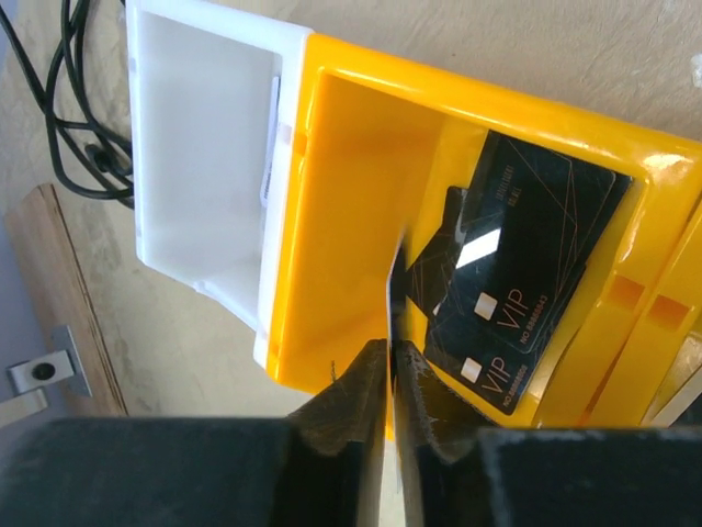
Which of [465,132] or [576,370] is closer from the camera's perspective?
[576,370]

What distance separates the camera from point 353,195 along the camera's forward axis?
0.617 feet

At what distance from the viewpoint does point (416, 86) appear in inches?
5.06

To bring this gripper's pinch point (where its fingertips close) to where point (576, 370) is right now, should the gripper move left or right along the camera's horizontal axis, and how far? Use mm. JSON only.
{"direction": "right", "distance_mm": 46}

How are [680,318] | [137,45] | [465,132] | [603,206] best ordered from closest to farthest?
[680,318]
[603,206]
[465,132]
[137,45]

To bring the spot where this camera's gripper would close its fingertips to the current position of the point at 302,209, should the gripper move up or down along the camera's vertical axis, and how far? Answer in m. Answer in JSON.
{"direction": "up", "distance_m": 0.048}

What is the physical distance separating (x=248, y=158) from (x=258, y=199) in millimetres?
28

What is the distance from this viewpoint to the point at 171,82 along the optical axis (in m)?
0.244

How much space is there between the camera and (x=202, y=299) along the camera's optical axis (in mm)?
410

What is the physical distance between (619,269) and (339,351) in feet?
0.497

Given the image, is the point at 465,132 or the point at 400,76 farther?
the point at 465,132

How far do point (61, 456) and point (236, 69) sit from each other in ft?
0.850

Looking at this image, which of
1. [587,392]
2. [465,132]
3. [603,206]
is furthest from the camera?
[465,132]

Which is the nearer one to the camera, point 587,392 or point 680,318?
point 680,318

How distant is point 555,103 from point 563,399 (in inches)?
2.96

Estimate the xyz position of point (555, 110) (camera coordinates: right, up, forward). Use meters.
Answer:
(0.047, 0.035, 0.106)

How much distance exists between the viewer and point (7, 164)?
0.701 meters

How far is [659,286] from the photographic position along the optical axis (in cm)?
9.8

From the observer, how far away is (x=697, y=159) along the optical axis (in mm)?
89

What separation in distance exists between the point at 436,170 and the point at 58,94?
1.545 ft

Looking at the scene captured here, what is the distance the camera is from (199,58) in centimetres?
24.5

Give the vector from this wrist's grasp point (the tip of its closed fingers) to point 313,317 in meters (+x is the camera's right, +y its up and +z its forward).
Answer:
(-0.028, 0.005, 0.059)

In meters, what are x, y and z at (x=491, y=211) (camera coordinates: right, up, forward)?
(0.061, 0.022, 0.201)

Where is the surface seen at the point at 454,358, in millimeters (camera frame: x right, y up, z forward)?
(52, -47, 233)

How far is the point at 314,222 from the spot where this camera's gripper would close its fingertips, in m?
0.060

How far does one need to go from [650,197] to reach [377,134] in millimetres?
106

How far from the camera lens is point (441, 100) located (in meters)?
0.124
